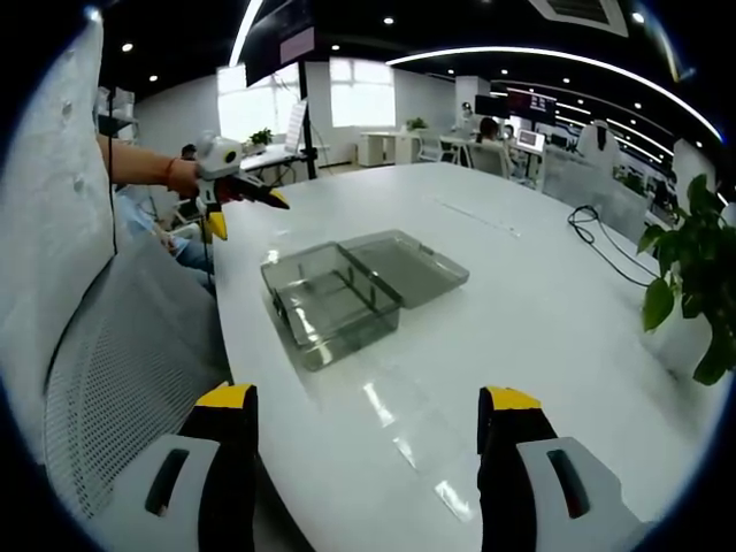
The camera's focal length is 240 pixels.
> Please compute the straight-line distance between pixel (366, 397) and pixel (365, 97). I need it in centimetres.
577.1
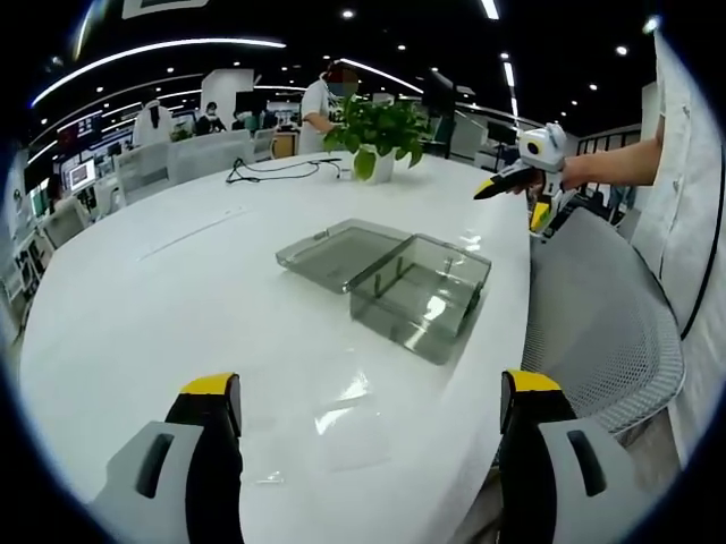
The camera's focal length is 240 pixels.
> Please compute the straight-line distance between pixel (238, 349) and pixel (386, 362). I need it in centimetres.
14.2
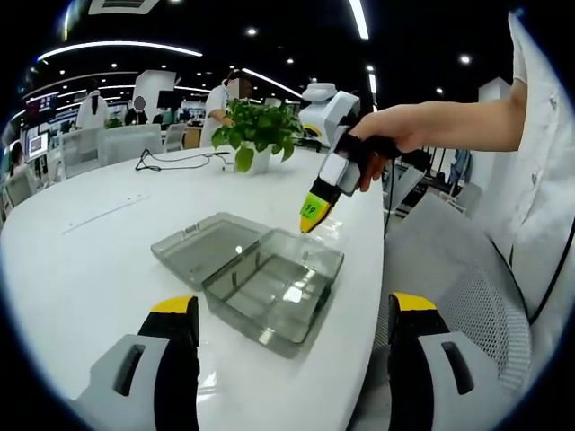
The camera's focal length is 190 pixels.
> Please compute the straight-line distance between pixel (299, 331) and pixel (367, 228). I need it in centimetres.
34.4
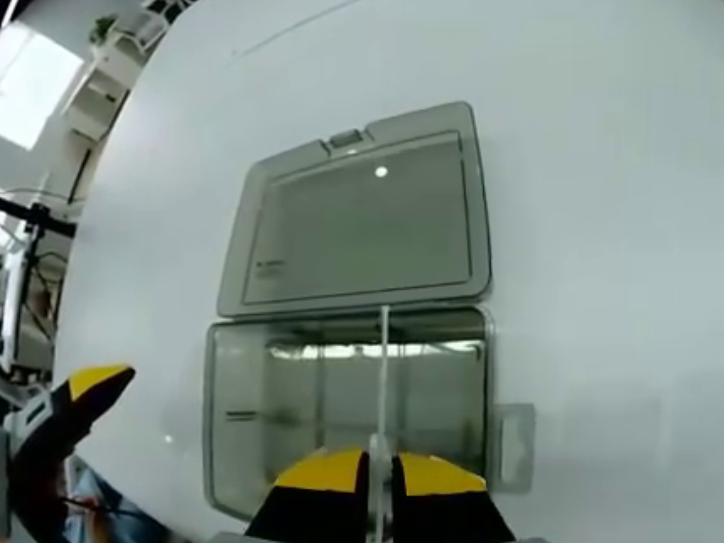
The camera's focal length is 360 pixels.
> Please compute the straight-line distance between pixel (167, 129) and pixel (392, 424). I need it in centimetres.
50.3
